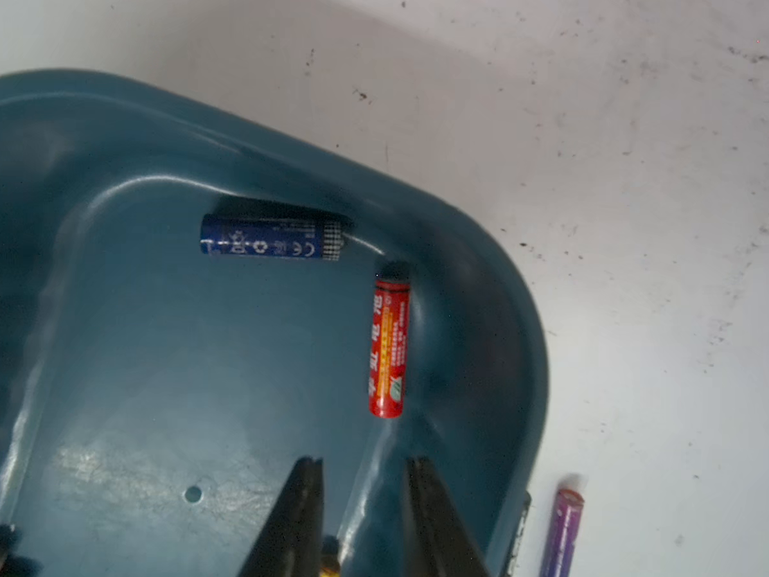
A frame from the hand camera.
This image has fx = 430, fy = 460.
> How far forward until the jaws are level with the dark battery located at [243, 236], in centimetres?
Roughly 7 cm ahead of the tips.
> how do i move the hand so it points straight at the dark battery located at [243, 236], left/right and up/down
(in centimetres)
About 4 cm left and 2 cm up.
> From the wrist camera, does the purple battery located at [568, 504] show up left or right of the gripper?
Right, that's it.
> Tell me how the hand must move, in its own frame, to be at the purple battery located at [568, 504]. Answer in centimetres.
You'd move 9 cm right, 9 cm down and 5 cm forward.
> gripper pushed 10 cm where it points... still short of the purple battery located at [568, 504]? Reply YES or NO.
NO
